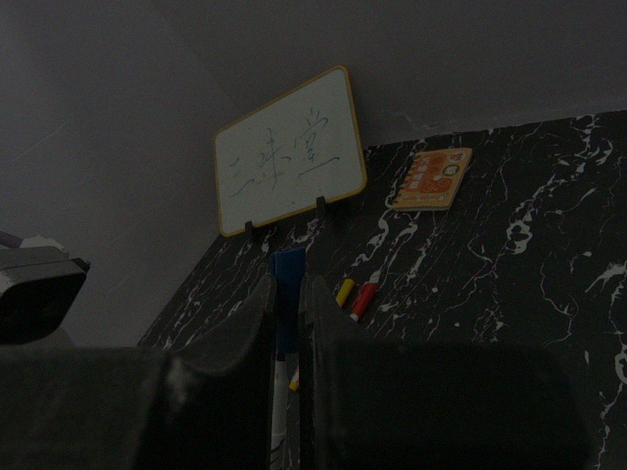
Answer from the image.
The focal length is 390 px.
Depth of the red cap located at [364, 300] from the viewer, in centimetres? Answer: I'd estimate 42.9 cm.
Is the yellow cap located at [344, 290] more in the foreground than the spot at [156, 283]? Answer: Yes
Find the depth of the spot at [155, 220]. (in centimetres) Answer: 72.4 cm.
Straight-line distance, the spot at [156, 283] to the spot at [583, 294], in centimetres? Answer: Around 67.2 cm.
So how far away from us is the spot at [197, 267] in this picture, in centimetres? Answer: It's about 74.3 cm away.
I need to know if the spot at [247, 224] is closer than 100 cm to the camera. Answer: Yes
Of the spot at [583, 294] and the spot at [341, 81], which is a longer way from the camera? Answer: I'd go with the spot at [341, 81].
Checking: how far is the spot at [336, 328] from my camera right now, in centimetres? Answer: About 9.0 cm.
